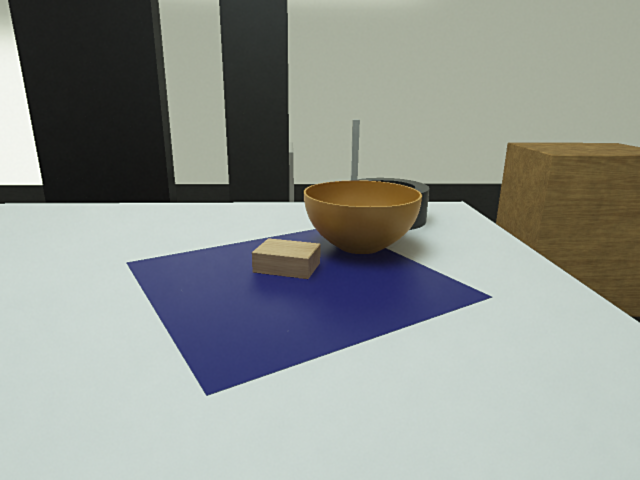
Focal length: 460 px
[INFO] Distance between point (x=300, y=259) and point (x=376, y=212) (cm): 8.9
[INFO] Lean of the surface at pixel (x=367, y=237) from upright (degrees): 32
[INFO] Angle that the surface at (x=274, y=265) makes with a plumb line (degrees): 0
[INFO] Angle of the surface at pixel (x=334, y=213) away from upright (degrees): 5
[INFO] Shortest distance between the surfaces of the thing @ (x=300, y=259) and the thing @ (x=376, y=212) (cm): 1.6
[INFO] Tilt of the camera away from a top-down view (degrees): 71
